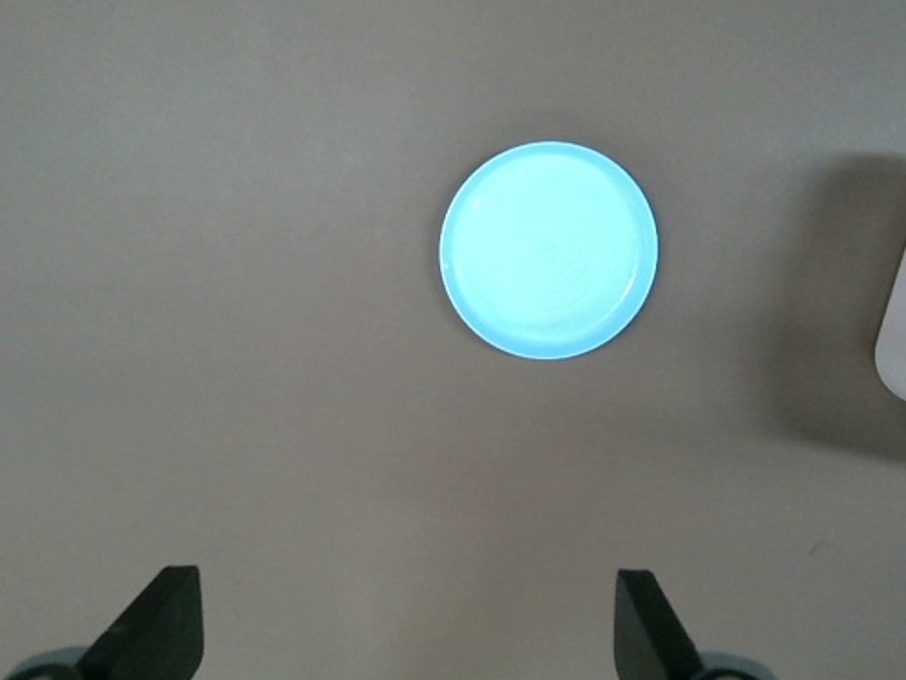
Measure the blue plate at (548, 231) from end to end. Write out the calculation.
True size: about 18.4 cm
Edges: (549, 142), (549, 358)
Apparent size = 358 - 142 = 216 px
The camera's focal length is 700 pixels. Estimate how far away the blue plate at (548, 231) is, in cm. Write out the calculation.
Depth = focal length * true size / apparent size = 700 * 18.4 / 216 = 59.6 cm
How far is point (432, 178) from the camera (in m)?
0.61
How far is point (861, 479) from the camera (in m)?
0.63
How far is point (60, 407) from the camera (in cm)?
68.2
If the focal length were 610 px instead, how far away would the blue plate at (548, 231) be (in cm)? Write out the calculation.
Depth = focal length * true size / apparent size = 610 * 18.4 / 216 = 52.0 cm
